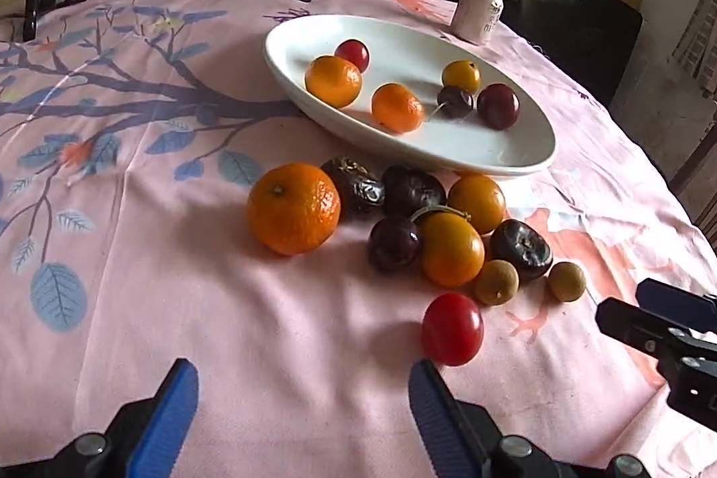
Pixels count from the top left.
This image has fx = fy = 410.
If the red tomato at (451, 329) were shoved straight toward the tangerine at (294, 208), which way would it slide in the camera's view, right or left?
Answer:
Left.
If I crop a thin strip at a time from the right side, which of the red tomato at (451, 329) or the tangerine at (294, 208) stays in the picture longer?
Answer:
The tangerine.
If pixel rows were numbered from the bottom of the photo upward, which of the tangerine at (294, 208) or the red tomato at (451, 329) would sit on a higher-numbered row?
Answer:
The tangerine.
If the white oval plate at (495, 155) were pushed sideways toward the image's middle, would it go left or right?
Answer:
Left.
